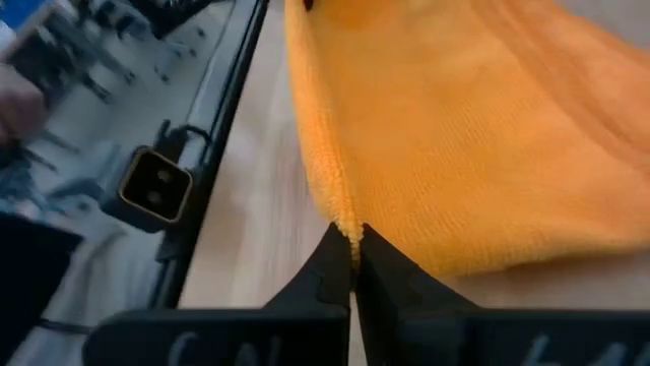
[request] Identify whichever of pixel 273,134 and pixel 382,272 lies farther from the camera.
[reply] pixel 273,134
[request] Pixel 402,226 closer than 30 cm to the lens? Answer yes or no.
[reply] yes
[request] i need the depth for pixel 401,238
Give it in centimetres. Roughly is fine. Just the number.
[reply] 14
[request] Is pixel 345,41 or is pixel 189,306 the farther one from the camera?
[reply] pixel 345,41
